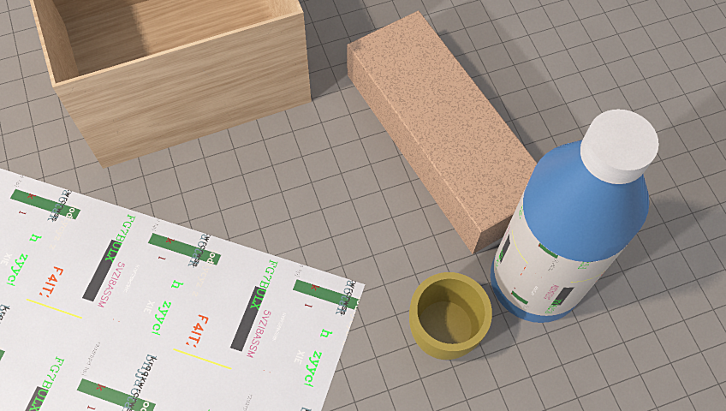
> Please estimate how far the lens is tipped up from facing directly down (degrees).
25
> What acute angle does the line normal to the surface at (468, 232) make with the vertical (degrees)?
90
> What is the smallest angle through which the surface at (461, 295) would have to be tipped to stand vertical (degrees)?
7
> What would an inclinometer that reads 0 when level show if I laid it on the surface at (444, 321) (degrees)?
0
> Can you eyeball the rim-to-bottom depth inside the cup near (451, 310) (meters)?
0.03
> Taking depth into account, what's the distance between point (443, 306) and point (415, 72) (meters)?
0.15
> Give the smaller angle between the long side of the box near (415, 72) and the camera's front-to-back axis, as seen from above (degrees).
32
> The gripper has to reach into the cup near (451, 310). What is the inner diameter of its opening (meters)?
0.04
